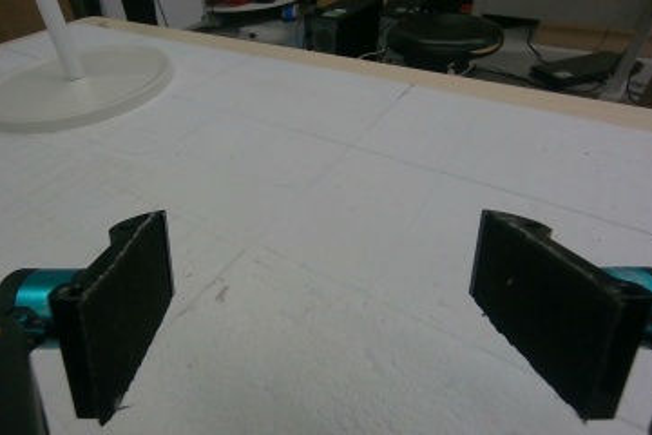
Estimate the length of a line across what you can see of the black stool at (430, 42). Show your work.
Physical size ~ 29.0 cm
Edges: (388, 42), (502, 42)
Size in pixels = 502 - 388 = 114 px
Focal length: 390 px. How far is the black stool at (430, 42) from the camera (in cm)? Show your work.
Depth = focal length * physical size / size in pixels = 390 * 29.0 / 114 = 99.2 cm
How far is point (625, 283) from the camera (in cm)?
6.4
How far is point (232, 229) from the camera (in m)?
0.245
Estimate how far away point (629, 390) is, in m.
0.152
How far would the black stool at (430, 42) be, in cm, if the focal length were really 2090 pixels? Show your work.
Depth = focal length * physical size / size in pixels = 2090 * 29.0 / 114 = 531.7 cm
